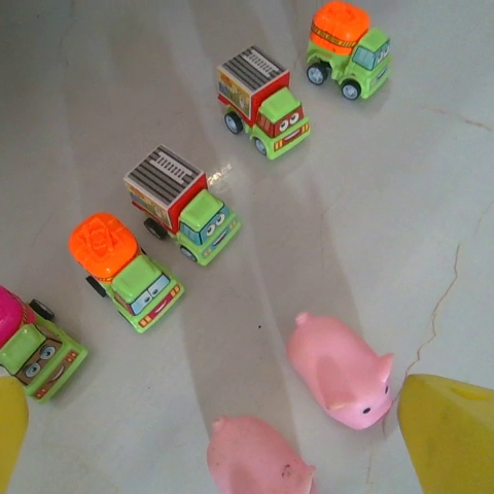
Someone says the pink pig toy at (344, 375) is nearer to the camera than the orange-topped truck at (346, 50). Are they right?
yes
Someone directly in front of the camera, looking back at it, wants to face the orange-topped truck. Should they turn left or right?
left
